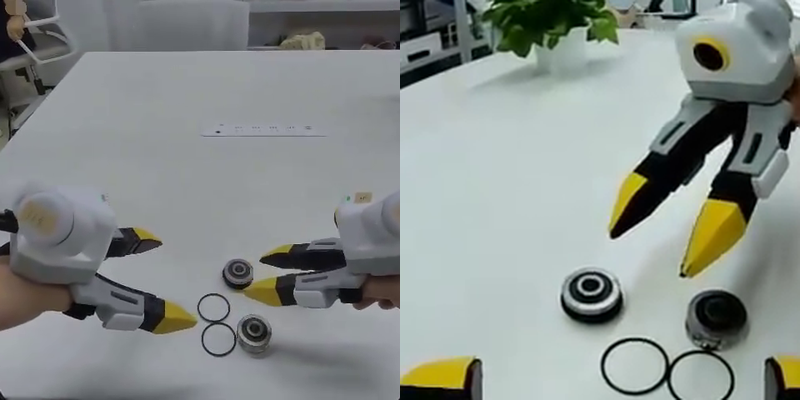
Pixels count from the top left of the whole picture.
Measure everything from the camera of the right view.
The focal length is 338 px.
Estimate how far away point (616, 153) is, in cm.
44.4
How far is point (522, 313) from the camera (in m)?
0.235
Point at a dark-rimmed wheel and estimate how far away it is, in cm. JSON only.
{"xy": [592, 297], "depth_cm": 22.7}
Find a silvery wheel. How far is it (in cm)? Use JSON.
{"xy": [718, 318], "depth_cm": 21.4}
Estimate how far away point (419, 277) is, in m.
0.257
